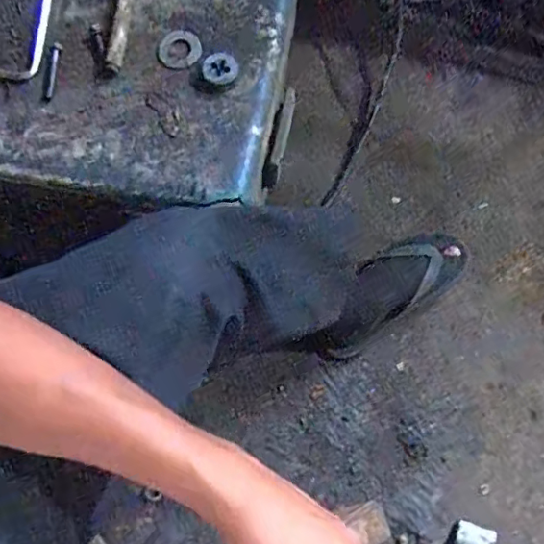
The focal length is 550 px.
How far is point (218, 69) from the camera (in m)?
0.541
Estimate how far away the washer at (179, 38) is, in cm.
55.9
